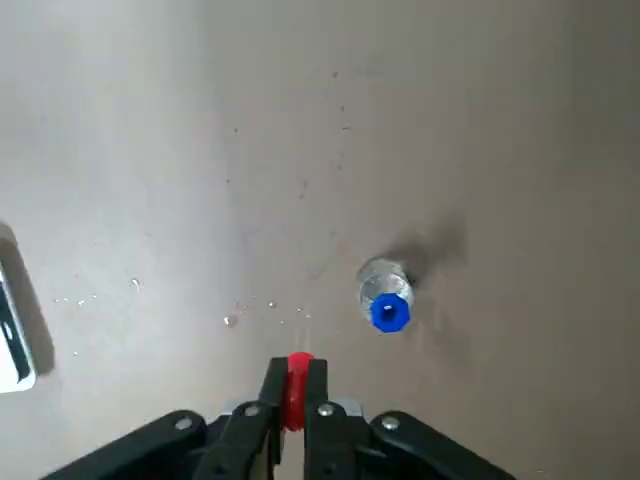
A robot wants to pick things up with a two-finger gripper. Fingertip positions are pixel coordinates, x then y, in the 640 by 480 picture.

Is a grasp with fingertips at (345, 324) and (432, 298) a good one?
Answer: Yes

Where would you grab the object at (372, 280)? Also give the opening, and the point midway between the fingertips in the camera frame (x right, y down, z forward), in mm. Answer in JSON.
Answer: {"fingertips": [[355, 301], [417, 295]], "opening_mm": 60, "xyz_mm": [63, 55, 374]}

